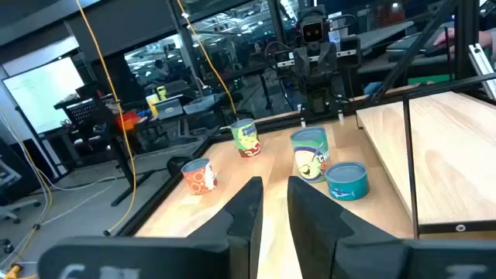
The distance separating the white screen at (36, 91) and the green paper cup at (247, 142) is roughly 417.9 centimeters.
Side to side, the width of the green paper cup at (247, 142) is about 5.7 centimeters.
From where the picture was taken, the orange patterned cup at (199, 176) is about 52.5 centimeters away.
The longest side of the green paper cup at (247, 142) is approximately 9.8 centimeters.
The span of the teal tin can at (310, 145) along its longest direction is 10.1 centimeters.
